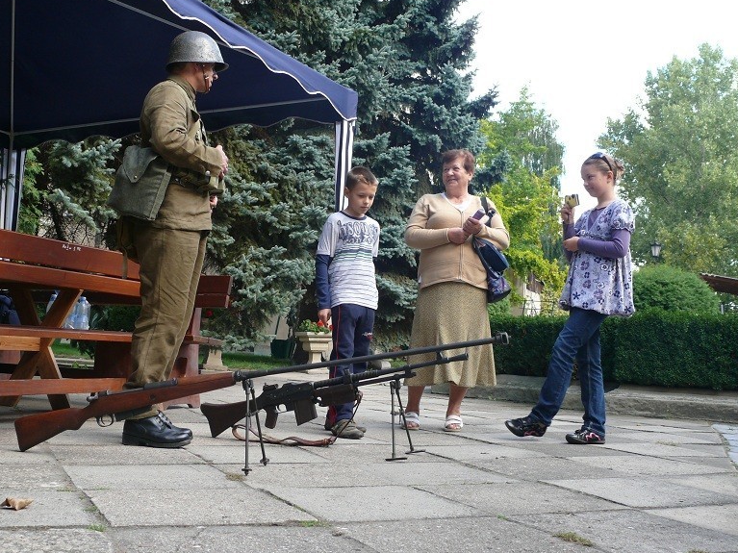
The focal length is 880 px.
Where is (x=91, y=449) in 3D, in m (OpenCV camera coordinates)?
(-1.33, 0.83, 4.22)

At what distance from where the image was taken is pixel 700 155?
145ft

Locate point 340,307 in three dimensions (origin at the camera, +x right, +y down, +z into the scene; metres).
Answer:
(-0.18, 0.19, 5.49)

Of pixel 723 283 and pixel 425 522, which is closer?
pixel 425 522

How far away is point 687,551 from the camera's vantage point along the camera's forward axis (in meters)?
2.71

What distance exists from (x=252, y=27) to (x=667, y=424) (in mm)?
9944

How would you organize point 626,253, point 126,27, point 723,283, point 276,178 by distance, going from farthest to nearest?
point 276,178 > point 723,283 > point 126,27 > point 626,253

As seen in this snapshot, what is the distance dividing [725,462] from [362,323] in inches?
89.6

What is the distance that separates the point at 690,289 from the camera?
10084 mm

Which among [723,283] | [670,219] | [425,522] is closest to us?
[425,522]

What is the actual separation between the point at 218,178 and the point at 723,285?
8.91 meters

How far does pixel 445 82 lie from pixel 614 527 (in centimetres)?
1627

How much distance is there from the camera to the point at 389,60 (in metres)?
17.4

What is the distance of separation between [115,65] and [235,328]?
7413 mm

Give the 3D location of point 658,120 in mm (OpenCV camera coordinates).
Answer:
(15388, -8282, 46500)

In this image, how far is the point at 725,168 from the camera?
140ft

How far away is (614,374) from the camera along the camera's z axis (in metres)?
9.19

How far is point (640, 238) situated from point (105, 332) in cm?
4334

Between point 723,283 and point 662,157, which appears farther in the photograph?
point 662,157

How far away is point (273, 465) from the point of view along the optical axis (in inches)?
157

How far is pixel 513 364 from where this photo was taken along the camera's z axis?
10.8 meters

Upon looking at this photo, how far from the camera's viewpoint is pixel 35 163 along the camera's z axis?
9608mm

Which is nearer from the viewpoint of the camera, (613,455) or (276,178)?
(613,455)
